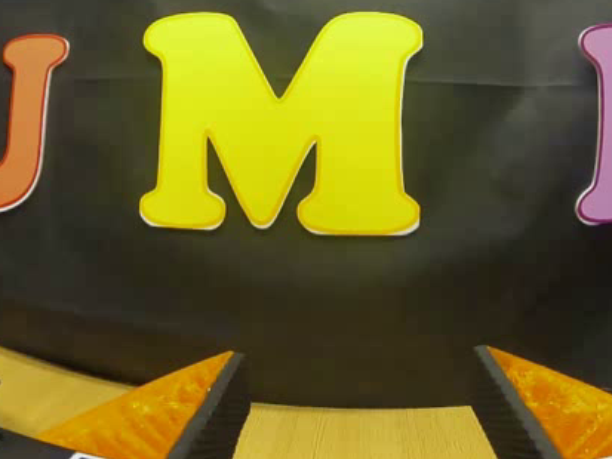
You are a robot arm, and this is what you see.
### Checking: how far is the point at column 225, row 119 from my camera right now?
0.556 m

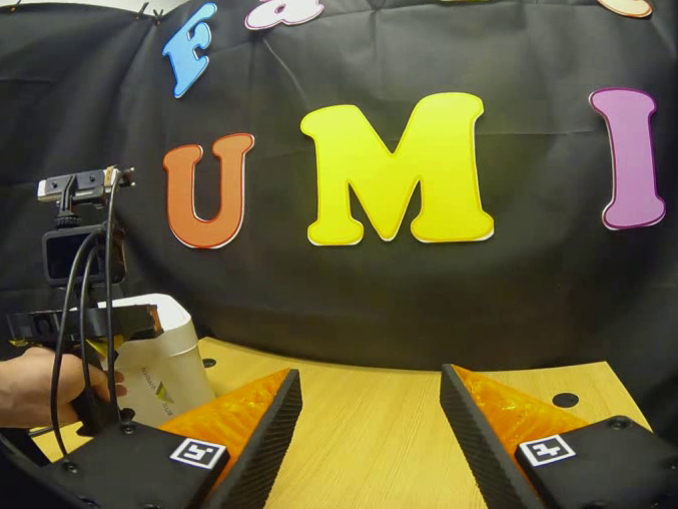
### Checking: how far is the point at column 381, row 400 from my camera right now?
0.590 m

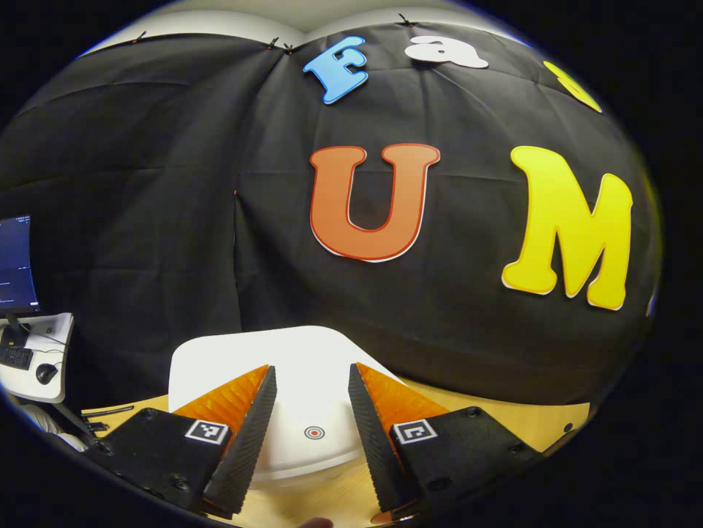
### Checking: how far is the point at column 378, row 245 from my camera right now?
0.468 m

